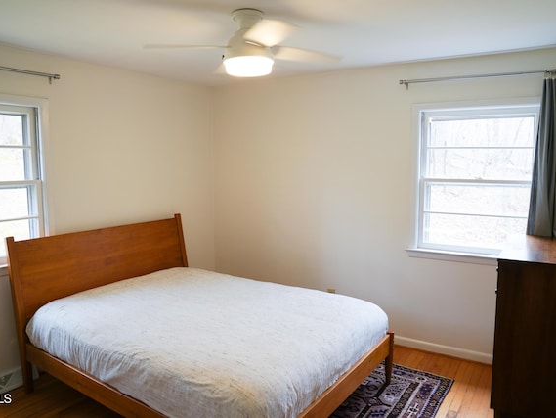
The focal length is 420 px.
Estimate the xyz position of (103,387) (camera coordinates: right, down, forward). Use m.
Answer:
(-0.98, 1.00, 2.41)

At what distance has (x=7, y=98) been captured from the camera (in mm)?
3051

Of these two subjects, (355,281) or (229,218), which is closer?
(355,281)

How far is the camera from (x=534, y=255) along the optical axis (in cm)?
240

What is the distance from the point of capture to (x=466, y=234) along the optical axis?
3493 millimetres

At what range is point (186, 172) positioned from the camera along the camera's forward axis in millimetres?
4433

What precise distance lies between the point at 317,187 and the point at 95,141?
200cm

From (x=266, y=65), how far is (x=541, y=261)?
1.89m

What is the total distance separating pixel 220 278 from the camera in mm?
3677

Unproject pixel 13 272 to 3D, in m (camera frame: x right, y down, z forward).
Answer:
(-1.83, 0.44, 2.98)

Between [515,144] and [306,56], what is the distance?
1.85m

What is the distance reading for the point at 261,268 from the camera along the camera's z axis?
4508 millimetres

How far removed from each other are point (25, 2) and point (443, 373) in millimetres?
3611

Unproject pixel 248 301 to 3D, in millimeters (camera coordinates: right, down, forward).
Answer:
(-211, 672, 3064)

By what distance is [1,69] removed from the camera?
118 inches

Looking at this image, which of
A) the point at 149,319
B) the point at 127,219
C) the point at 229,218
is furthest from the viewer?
the point at 229,218

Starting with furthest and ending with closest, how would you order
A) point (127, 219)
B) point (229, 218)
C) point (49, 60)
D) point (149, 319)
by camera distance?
point (229, 218)
point (127, 219)
point (49, 60)
point (149, 319)

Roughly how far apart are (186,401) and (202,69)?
9.07 feet

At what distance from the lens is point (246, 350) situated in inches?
89.0

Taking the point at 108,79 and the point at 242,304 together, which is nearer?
the point at 242,304

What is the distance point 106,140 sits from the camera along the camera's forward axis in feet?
12.2

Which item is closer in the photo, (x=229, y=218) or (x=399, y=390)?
(x=399, y=390)

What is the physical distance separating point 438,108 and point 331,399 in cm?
240
